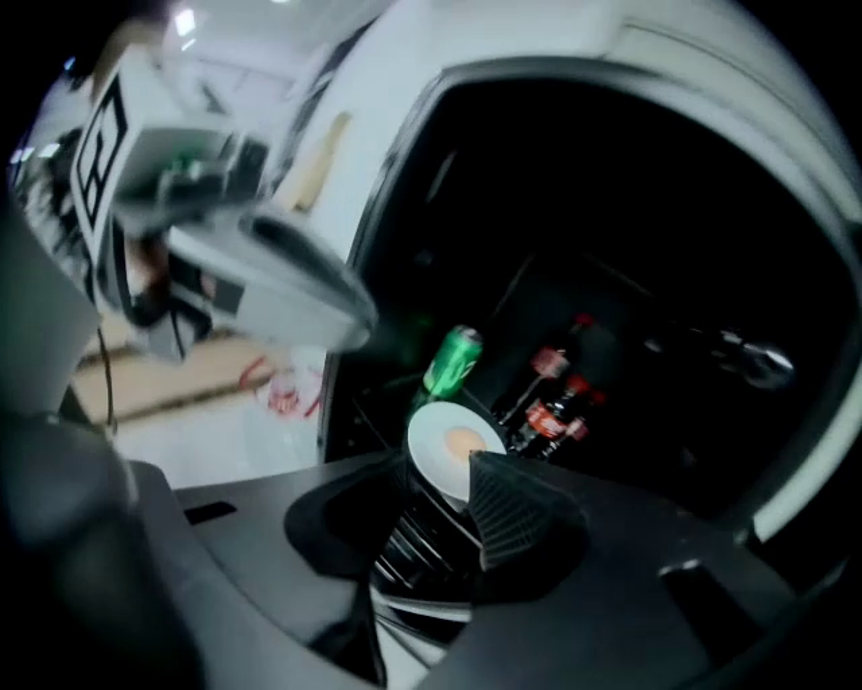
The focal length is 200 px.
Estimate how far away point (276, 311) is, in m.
0.07
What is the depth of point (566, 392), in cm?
27.5
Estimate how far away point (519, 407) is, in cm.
33.6
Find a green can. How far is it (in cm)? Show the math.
Location: (451, 360)
Edge pixels: (435, 353), (469, 373)
Size in the image = √((469 − 435)² + (373 − 353)²) = 39 px
Actual size ≈ 6.3 cm
Distance = focal length × actual size / size in the image = 200 × 6.3 / 39 = 32.3 cm
